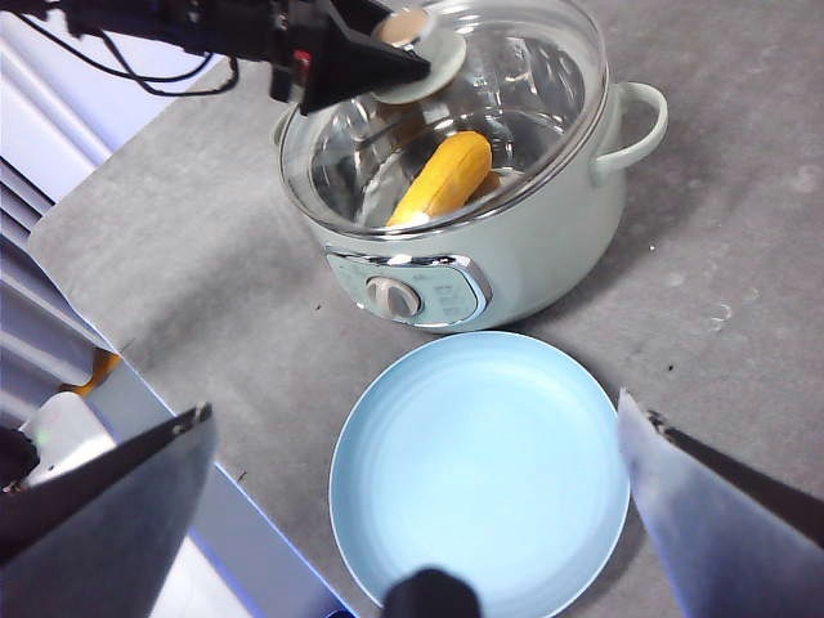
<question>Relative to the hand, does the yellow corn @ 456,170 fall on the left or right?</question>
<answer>right</answer>
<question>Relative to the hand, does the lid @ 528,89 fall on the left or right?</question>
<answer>right</answer>
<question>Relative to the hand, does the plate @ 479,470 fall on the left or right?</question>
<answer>right</answer>
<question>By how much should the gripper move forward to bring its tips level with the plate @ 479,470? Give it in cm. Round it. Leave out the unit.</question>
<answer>21</answer>
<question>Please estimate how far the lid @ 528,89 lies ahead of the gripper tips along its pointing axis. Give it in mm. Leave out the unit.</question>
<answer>392</answer>
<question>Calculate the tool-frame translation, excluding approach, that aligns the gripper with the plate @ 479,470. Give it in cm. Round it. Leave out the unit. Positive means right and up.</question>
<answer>4, -17</answer>
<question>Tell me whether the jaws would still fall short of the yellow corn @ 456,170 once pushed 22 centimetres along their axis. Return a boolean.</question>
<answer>True</answer>
